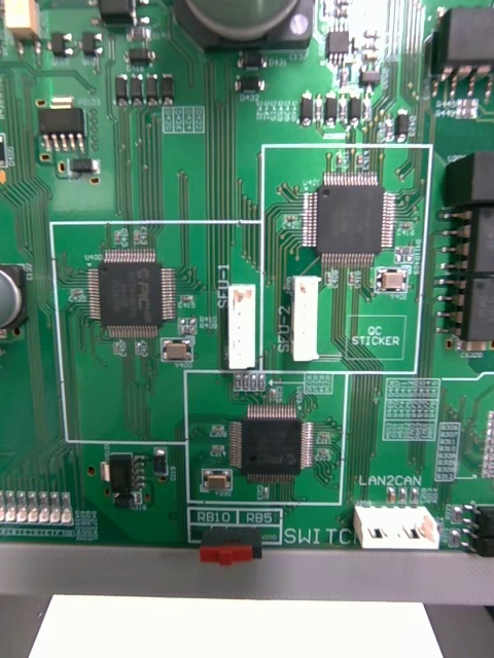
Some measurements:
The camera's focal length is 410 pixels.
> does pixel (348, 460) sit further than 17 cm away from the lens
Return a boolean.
false
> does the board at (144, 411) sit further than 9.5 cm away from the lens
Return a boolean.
false
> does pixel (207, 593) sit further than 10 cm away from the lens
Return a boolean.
false
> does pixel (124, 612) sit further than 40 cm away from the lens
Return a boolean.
false
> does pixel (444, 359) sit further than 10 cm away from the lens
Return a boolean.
false
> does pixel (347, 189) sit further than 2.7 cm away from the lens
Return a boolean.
true
